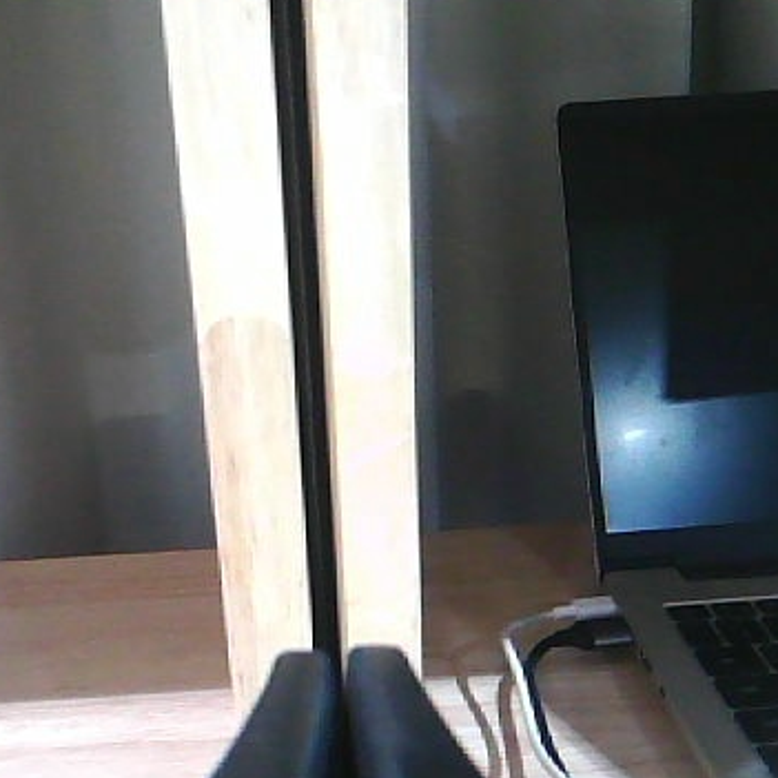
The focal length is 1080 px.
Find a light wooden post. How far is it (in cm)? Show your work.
Pixel: (216, 9)
Edges: (197, 335), (288, 325)
Size in the image = √((288 - 197)² + (335 - 325)²) = 92 px
True size ≈ 1.8 cm
Distance = focal length × true size / size in the image = 1080 × 1.8 / 92 = 21.1 cm
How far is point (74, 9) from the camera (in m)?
0.548
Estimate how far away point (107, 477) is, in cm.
63.0
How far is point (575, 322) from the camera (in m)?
0.484
